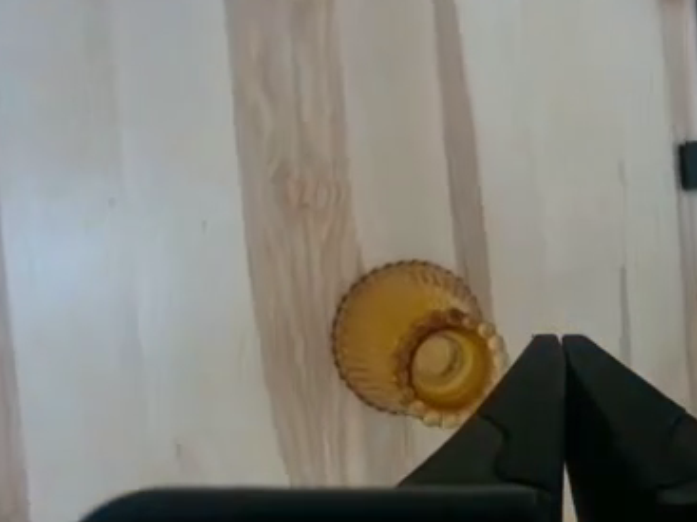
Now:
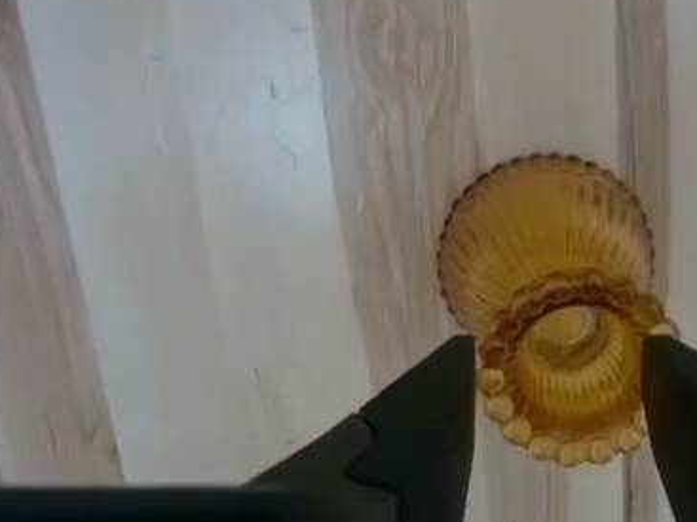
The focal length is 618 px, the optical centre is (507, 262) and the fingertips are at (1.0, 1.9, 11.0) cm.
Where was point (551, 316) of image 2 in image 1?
[423, 347]
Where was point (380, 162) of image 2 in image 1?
[287, 274]
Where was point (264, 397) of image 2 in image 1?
[185, 465]
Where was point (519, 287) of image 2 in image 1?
[399, 337]
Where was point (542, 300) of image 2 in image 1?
[413, 338]
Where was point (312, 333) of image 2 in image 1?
[228, 409]
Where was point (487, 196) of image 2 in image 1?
[370, 292]
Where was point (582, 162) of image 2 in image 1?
[432, 265]
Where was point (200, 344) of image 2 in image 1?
[127, 426]
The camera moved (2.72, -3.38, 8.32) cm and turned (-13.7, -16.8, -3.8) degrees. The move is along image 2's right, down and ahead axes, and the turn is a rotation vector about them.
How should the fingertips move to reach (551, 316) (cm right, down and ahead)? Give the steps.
In image 1: (423, 347)
Lens distortion: small
Without the rotation = (423, 347) rotated by (13.7, 16.8, 3.8) degrees = (606, 198)
Disparity in y = 198 - 316 = -118 px
Pixels from centre = 198 - 262 = -64 px
Depth = (focal length × move down - pixels from centre × move ahead) / disparity = (618 × (-3.38) - (-64) × 8.32) / (-118) = (-2088.84 - (-532.48)) / (-118) = -1556.36 / (-118) = 13.2 cm
Right of the camera = (x - centre x) × depth / focal length = (551 - 507) × 13.2 / 618 = 0.9 cm
Down from the camera = (y - centre y) × depth / focal length = (316 - 262) × 13.2 / 618 = 1.2 cm
Offset = (right, down, depth) - fingertips = (0.9, 1.2, 13.2) - (1.0, 1.9, 11.0) = (-0.1, -0.7, 2.2) cm
Between the fingers? no
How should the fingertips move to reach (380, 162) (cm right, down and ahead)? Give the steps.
In image 1: (287, 274)
Lens distortion: small
Without the rotation = (287, 274) rotated by (13.7, 16.8, 3.8) degrees = (479, 118)
Disparity in x = 479 - 380 = 99 px
Pixels from centre = 479 - 507 = -28 px
Depth = (focal length × move right - pixels from centre × move ahead) / disparity = (618 × 2.72 - (-28) × 8.32) / 99 = (1680.96 - (-232.96)) / 99 = 1913.92 / 99 = 19.3 cm
Right of the camera = (x - centre x) × depth / focal length = (380 - 507) × 19.3 / 618 = -4.0 cm
Down from the camera = (y - centre y) × depth / focal length = (162 - 262) × 19.3 / 618 = -3.1 cm
Offset = (right, down, depth) - fingertips = (-4.0, -3.1, 19.3) - (1.0, 1.9, 11.0) = (-5.0, -5.0, 8.3) cm
Between the fingers? no
